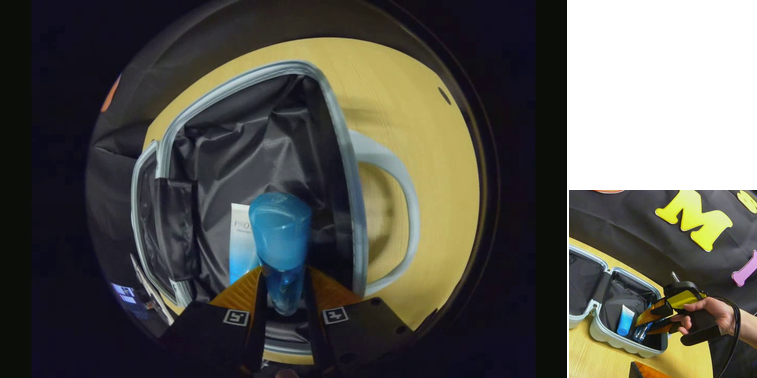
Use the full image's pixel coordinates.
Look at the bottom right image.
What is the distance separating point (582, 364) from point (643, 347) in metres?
0.148

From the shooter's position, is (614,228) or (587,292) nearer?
(587,292)

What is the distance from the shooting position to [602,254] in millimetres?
622

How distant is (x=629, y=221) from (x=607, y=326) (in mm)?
512

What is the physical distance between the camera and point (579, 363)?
0.196m

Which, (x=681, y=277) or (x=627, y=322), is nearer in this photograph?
(x=627, y=322)

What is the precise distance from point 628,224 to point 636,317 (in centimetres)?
45.8

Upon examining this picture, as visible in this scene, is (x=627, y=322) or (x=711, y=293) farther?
(x=711, y=293)

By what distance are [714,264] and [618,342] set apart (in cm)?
67.7

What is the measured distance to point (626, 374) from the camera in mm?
260

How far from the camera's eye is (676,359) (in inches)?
17.62

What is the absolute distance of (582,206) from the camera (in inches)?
18.70

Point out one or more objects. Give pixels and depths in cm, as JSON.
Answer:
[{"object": "suitcase", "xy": [584, 301], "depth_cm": 28.3}, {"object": "blue tube", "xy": [625, 320], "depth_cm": 36.0}]

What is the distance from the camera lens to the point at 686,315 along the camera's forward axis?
11.77 inches

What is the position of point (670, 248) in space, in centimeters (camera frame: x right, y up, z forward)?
(5.0, 19.6, 67.4)

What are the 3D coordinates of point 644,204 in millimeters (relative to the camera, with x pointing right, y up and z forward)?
(-33, 403, 536)

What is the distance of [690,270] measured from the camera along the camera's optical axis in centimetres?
75.8

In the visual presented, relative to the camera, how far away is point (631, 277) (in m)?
0.513
